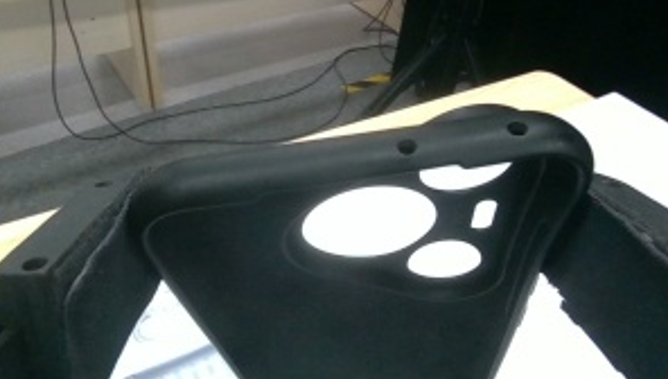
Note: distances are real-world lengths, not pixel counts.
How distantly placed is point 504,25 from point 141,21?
1.101 metres

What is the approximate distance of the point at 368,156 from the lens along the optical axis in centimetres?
7.7

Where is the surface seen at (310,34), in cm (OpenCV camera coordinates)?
(-10.9, -69.3, 215.3)

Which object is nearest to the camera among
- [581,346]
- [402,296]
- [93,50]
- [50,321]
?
[50,321]

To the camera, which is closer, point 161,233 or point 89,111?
point 161,233

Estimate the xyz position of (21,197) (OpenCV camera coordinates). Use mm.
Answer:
(-890, 23, 1336)

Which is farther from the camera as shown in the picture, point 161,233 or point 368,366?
point 368,366

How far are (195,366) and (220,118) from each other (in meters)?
1.445

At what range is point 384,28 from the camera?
2.228 metres

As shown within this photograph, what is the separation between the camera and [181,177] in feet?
0.260

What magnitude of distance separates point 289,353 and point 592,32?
4.558 feet

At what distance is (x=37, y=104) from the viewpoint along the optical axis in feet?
5.254

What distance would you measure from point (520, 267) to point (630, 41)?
131.0 centimetres

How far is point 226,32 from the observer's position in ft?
6.795

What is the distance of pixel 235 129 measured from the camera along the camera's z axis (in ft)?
5.451

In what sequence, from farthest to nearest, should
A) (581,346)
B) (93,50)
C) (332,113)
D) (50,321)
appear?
(332,113) → (93,50) → (581,346) → (50,321)

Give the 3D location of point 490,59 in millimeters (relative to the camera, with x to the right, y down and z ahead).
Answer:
(507, -424, 1604)

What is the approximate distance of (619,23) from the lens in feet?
3.863

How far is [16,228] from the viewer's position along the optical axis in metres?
0.402

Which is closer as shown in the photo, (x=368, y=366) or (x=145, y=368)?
(x=368, y=366)

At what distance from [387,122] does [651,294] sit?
1.684ft

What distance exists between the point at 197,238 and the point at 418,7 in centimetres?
154.5

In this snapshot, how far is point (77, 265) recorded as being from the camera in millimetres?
67
